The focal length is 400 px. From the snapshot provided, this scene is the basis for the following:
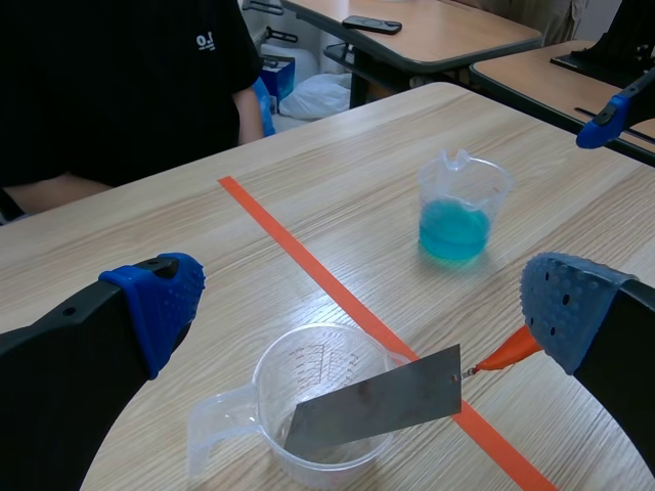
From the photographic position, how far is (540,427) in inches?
12.48

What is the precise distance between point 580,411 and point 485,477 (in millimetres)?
104

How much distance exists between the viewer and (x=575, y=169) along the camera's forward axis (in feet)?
1.93

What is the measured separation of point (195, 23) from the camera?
1.982 ft

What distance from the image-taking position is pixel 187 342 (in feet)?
1.20

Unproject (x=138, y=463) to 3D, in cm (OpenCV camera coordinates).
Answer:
(-14.1, 15.4, 29.2)

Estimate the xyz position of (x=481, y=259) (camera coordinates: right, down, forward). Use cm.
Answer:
(16.8, 0.5, 44.9)

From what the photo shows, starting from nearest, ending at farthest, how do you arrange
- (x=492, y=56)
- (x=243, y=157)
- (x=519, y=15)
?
(x=243, y=157) < (x=492, y=56) < (x=519, y=15)

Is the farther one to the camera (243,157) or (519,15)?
(519,15)

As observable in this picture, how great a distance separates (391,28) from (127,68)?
2.573 feet

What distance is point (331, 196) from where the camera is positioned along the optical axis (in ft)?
1.71

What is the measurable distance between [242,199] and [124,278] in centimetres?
44.0

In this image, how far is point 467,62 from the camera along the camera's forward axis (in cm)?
100.0

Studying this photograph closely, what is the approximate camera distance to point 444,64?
96.9 centimetres

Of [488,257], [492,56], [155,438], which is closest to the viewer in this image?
[155,438]

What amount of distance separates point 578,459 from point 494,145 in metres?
0.47

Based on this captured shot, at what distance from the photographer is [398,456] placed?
0.983 ft

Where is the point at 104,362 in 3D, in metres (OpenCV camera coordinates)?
(-0.044, 0.021, 0.078)

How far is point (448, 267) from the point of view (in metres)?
0.44

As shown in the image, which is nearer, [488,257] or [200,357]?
[200,357]

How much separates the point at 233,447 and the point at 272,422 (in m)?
0.03

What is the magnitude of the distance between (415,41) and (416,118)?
0.51 metres

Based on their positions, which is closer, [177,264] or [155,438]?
[177,264]
